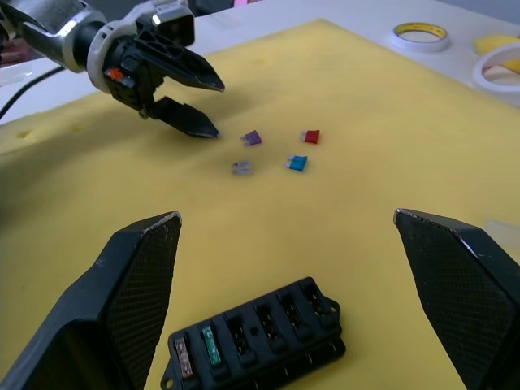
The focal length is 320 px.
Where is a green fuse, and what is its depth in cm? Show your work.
Location: (210, 344)
Edges: (206, 326), (217, 365)
Apparent size = √((217 − 206)² + (365 − 326)²) = 41 px
Actual size ≈ 2.0 cm
Depth = focal length × actual size / apparent size = 320 × 2.0 / 41 = 15.6 cm
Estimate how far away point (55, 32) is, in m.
0.274
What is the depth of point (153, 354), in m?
0.077
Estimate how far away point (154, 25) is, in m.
0.276
